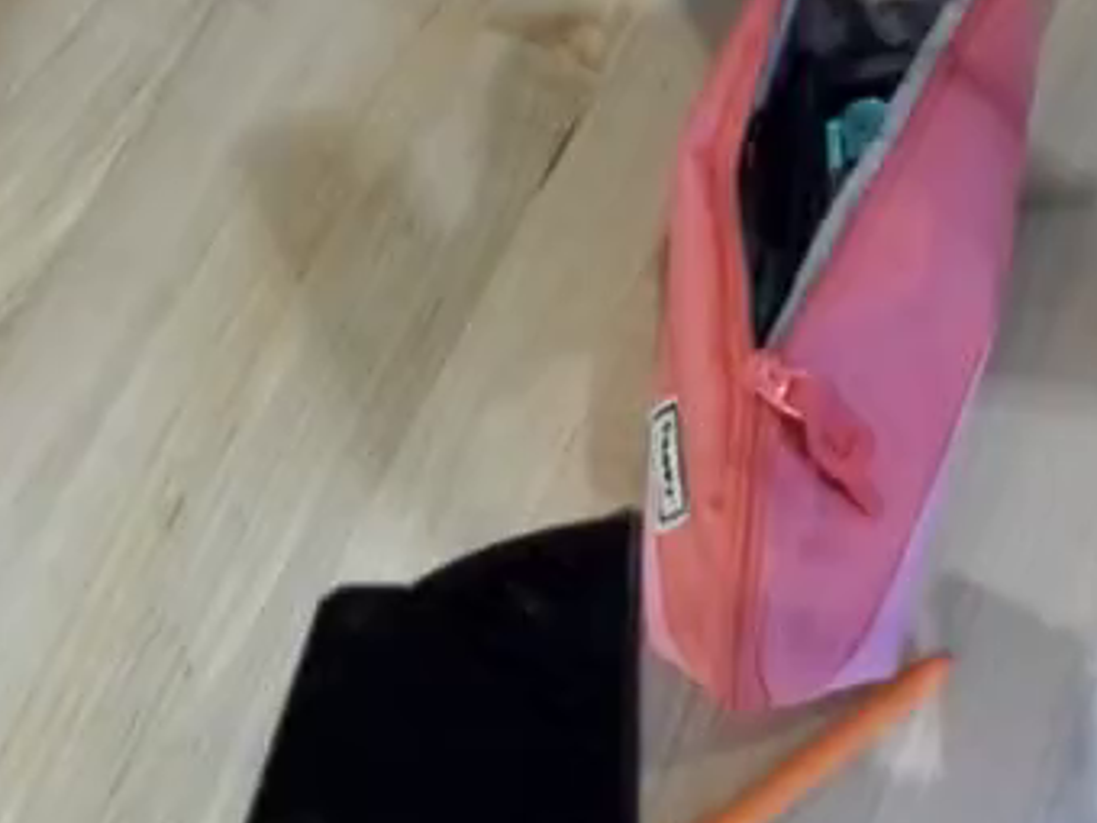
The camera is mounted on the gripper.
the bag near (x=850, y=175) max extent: 22.1 cm
